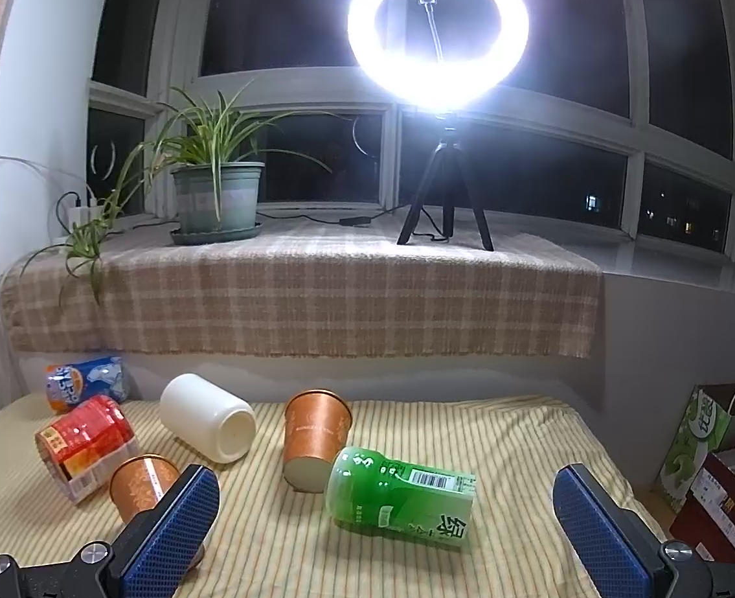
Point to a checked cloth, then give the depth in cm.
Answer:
(298,297), 46.5 cm

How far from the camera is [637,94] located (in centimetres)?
104.7

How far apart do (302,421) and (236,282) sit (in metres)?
0.197

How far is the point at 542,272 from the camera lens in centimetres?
46.6

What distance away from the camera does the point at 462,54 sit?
18.31 inches

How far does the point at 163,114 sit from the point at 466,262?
1.068 m

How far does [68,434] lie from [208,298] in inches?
9.32

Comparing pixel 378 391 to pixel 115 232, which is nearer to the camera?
pixel 378 391

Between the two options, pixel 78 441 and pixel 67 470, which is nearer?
pixel 67 470

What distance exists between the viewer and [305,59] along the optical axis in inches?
40.90

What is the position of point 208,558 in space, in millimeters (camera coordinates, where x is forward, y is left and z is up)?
(247, 129, -198)

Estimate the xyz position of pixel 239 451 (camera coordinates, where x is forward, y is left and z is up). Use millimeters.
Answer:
(370, 132, -152)

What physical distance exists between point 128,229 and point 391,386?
747mm

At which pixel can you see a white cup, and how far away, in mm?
[206,416], 348 mm

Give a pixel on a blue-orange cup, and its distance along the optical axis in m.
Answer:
(87, 381), 0.426 m

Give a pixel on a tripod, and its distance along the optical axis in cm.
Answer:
[449,197], 57.7 cm

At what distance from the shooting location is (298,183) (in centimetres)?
117.6

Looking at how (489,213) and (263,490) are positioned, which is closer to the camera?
(263,490)

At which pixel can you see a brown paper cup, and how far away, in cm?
(142,484), 24.5 cm

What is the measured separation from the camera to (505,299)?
0.475 m

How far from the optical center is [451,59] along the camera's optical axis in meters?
0.472

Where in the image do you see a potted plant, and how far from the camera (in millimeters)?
(217, 197), 452 millimeters

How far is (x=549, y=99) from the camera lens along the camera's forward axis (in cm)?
108.0
